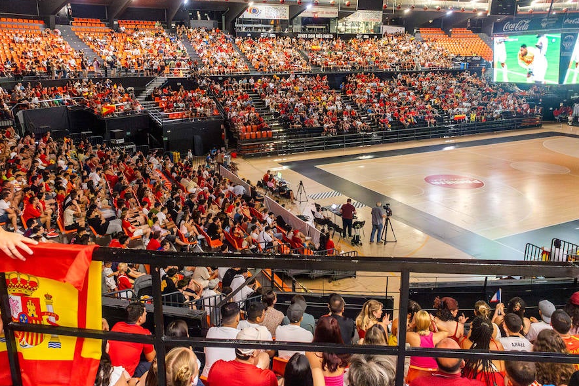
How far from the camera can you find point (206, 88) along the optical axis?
25142mm

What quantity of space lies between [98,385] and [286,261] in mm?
1359

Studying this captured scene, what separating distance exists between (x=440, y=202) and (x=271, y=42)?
907 inches

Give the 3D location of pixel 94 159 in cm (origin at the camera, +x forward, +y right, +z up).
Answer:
(1303, -564, 98)

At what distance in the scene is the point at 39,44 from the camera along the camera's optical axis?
2344cm

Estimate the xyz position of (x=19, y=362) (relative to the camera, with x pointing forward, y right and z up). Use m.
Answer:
(2.18, -1.29, -0.81)

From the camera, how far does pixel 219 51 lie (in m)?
30.5

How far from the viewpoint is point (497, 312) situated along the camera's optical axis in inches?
216

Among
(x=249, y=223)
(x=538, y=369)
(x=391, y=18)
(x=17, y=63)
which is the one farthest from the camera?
(x=391, y=18)

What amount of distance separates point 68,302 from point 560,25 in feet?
80.3

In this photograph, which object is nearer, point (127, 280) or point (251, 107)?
point (127, 280)

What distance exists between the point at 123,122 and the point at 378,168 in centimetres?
1099

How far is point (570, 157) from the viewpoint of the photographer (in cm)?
2160

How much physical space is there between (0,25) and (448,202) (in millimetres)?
24459

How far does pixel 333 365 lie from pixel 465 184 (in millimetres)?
15609

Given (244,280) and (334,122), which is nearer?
(244,280)

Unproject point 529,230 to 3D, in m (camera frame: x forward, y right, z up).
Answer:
(12.81, 6.34, -0.96)

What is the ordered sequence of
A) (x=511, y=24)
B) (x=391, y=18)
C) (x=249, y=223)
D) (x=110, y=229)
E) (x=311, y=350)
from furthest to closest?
(x=391, y=18), (x=511, y=24), (x=249, y=223), (x=110, y=229), (x=311, y=350)

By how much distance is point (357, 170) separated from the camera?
19287mm

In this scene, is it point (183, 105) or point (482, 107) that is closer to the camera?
point (183, 105)

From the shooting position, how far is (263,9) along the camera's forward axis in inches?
1319

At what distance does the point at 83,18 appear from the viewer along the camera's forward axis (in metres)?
28.6

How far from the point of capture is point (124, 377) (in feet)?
8.74
